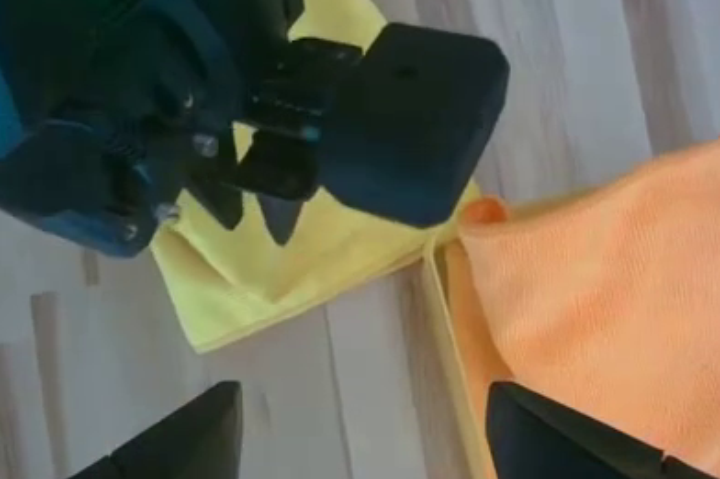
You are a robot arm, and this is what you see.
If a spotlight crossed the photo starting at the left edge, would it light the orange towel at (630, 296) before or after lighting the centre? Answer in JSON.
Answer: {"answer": "after"}
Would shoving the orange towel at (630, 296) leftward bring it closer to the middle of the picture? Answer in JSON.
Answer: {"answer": "yes"}
